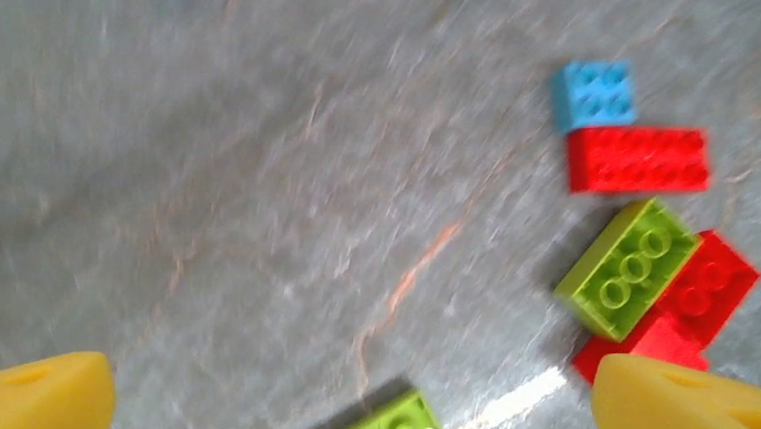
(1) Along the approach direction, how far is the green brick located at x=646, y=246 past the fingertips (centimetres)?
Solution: 14.0 cm
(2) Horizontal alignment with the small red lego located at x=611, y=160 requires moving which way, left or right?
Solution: right
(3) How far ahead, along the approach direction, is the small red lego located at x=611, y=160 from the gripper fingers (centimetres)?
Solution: 15.9 cm
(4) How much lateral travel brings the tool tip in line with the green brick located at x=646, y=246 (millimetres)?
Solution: 143 mm to the right
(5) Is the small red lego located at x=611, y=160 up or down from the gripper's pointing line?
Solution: down
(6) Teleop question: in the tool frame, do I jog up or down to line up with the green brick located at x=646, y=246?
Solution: down
